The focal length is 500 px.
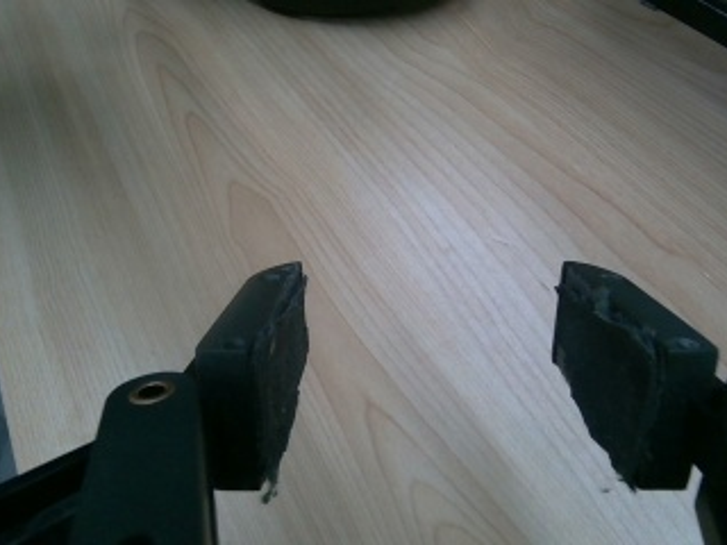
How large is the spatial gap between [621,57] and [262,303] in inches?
9.18

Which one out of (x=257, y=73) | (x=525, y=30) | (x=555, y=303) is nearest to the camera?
(x=555, y=303)

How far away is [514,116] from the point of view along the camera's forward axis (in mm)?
227

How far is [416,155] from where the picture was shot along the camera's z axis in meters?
0.23

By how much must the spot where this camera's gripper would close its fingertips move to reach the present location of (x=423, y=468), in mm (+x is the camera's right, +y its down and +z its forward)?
(5, 61, 56)

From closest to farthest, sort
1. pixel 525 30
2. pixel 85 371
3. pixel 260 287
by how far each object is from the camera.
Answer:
pixel 260 287, pixel 85 371, pixel 525 30

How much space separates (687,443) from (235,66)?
0.28 m

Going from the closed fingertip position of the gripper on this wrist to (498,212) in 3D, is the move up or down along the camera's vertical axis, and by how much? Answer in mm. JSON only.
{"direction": "up", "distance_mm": 32}

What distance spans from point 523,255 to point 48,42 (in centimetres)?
33.1

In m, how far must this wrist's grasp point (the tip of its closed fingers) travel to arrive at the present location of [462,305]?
0.08

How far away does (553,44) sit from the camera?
0.24 m

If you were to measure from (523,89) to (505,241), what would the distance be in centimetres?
8.5

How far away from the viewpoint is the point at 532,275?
19.0 centimetres

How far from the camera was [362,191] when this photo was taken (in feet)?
0.74

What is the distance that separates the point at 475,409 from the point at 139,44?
291 mm

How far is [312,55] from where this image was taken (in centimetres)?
27.3

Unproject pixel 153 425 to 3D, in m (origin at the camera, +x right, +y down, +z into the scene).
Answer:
(-0.026, 0.019, 0.062)

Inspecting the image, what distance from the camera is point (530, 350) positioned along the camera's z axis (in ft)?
0.58

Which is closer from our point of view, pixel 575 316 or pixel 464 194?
pixel 575 316

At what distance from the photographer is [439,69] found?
0.25 meters

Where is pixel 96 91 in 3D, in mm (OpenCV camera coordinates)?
(-155, -106, 296)

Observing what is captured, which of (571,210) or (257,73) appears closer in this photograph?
(571,210)

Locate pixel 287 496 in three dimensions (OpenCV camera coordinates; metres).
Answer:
(-0.026, 0.078, 0.173)

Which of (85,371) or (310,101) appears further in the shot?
(310,101)

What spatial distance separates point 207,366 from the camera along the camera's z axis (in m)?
0.07

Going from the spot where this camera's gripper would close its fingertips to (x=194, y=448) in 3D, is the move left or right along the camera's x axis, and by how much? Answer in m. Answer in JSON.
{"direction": "left", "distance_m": 0.035}

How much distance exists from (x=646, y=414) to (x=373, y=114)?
0.20m
